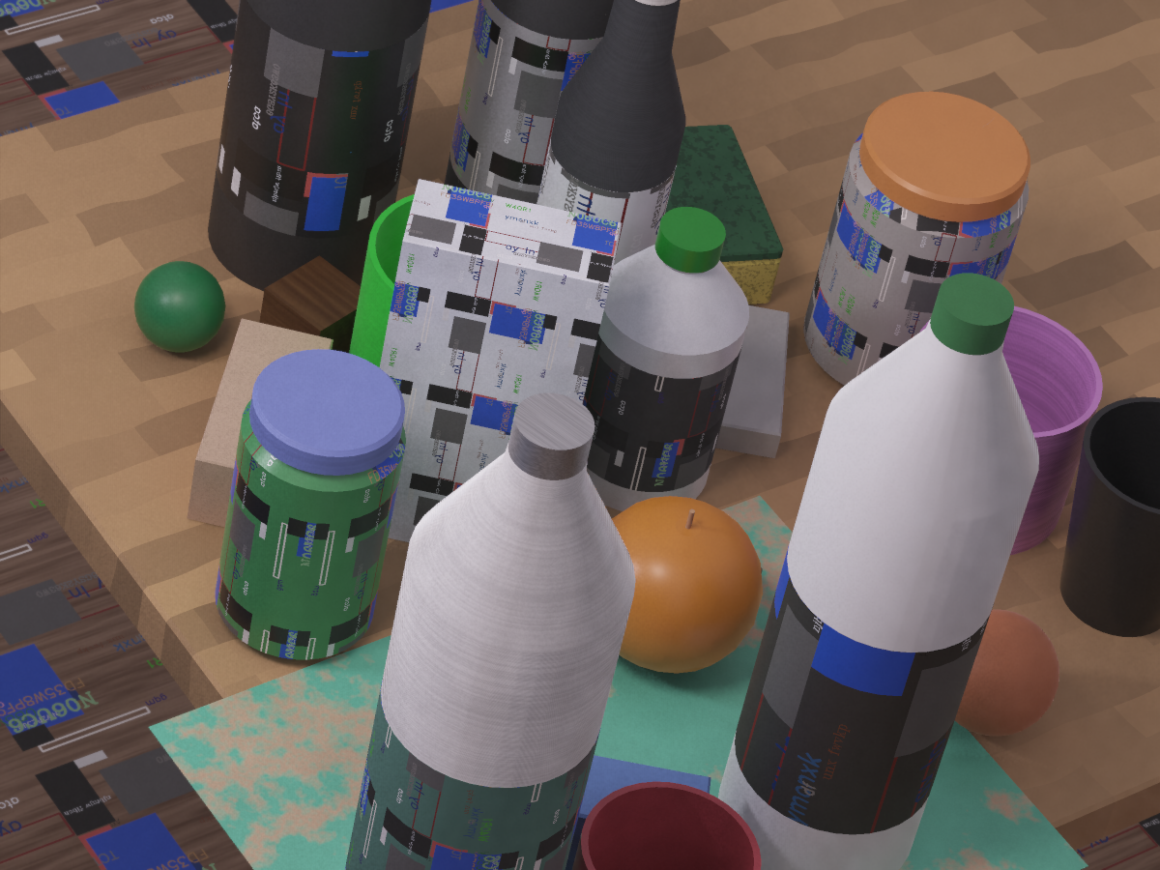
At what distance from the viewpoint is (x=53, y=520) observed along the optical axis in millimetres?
3137

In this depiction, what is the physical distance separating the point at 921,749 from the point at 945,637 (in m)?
0.07

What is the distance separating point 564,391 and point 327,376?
4.38 inches

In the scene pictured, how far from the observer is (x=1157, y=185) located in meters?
2.24

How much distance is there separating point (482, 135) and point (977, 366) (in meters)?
0.45

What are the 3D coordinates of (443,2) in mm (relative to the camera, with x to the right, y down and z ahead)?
(-116, -366, 3641)

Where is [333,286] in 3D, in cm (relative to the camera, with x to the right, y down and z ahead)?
(-11.6, -7.0, 202.8)

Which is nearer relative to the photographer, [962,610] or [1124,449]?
[962,610]

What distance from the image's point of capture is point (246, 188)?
2.04m

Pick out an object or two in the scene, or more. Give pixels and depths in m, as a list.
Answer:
- ball (1009, 677): 1.902 m

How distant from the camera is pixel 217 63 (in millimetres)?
3535

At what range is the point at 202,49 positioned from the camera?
11.630 feet

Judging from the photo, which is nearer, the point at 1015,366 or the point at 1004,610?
the point at 1004,610

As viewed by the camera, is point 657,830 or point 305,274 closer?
point 657,830

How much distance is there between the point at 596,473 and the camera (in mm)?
1998

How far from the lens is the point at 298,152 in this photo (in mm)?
2009

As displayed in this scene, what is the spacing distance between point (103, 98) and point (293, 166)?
1494 mm

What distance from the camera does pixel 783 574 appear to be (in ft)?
5.85
